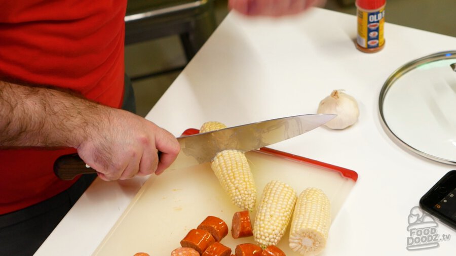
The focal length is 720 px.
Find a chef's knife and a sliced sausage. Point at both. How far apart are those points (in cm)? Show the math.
Chef's knife: at (216, 142), depth ~ 93.9 cm
Sliced sausage: at (198, 240), depth ~ 87.3 cm
Difference in the image plane ~ 11.9 cm
Depth difference = 93.9 - 87.3 = 6.6 cm
Total distance = sqrt(difference in the image plane**2 + depth difference**2) = sqrt(11.9**2 + 6.6**2) = 13.6 cm
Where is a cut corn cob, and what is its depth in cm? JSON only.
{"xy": [233, 172], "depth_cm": 91.9}
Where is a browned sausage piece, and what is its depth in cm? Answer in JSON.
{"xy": [215, 227], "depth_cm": 88.2}
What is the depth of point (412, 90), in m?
1.008
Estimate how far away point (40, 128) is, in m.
0.884
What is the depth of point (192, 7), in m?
1.389
